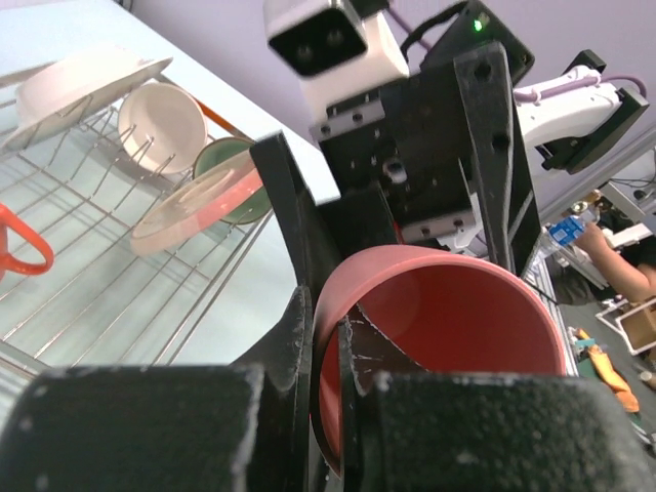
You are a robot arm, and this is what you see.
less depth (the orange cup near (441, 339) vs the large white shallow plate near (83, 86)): orange cup
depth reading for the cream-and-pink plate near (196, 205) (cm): 40
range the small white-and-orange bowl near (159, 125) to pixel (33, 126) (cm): 16
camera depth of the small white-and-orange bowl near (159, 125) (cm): 53
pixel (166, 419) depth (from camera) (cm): 3
